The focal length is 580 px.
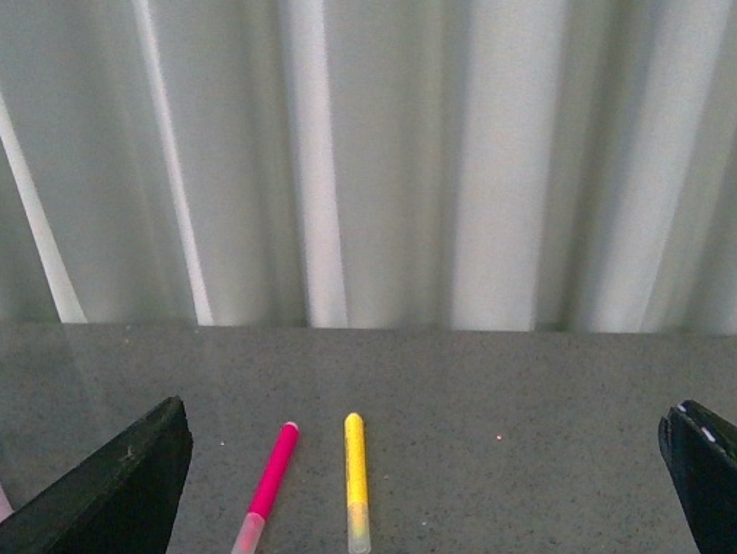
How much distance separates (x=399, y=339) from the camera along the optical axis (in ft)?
2.082

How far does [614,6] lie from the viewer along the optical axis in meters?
0.519

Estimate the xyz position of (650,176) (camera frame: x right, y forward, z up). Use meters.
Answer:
(0.267, 0.546, 0.095)

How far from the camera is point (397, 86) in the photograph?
0.544 metres

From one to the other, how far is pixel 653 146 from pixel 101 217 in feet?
1.855

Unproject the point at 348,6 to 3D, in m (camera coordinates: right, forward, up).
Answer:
(-0.017, 0.486, 0.226)

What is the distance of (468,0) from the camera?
1.651 ft

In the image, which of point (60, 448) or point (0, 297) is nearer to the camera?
point (60, 448)

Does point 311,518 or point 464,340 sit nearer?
point 311,518

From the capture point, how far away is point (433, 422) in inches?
20.23

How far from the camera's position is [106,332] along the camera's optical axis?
656 mm

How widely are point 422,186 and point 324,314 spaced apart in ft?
0.586

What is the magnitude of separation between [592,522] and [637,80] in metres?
0.384

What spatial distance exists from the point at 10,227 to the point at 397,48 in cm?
48.9

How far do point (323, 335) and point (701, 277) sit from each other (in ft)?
1.444

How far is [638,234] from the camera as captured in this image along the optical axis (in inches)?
22.78

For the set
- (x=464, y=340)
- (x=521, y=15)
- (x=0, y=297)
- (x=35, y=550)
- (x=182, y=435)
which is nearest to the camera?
(x=35, y=550)

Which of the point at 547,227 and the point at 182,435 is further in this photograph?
the point at 547,227

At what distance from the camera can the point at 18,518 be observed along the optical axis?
0.227 feet

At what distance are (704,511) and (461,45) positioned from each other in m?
0.506

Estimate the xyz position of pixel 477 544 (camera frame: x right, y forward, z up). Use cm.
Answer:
(7.7, 40.3, -18.9)

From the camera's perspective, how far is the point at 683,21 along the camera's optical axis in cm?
48.0

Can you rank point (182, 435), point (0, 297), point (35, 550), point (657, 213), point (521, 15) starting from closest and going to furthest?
point (35, 550) → point (182, 435) → point (521, 15) → point (657, 213) → point (0, 297)
